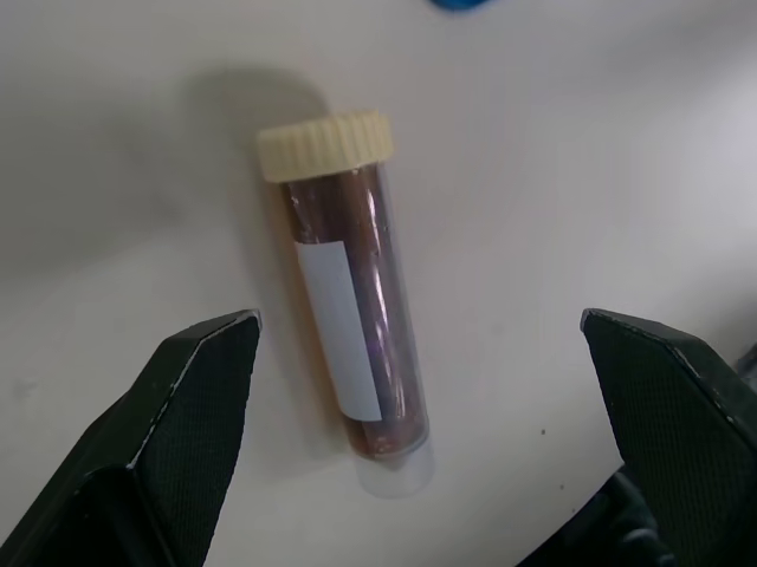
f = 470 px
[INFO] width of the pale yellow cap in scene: 1.4 cm
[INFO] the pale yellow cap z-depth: 11.9 cm
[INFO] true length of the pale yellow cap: 3.9 cm
